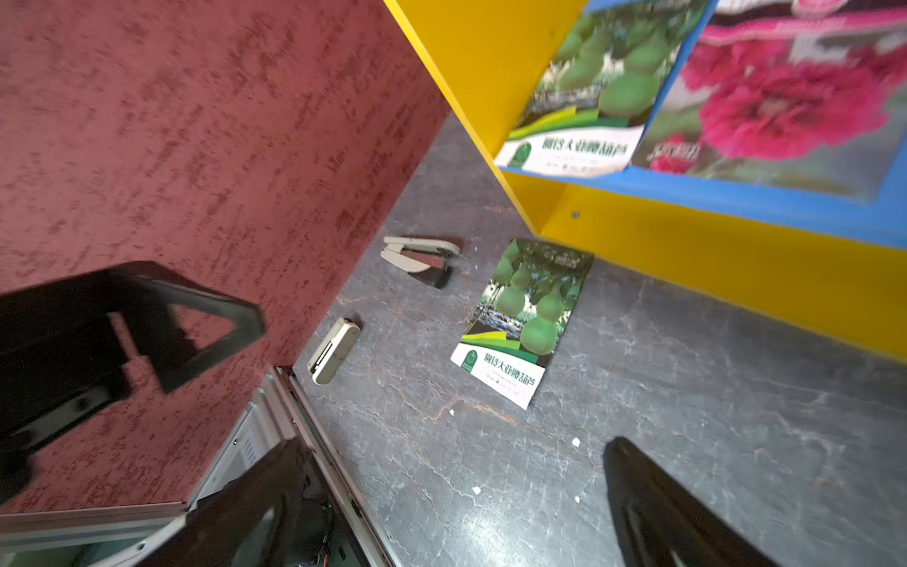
What's the spacing between the jaw tips and the bag located at (526,319) in centimeters? Leave out the unit.
=> 29.8
Robot, is the stapler located at (423,258) under 80 cm from your finger tips? Answer yes or no.
=> Yes.
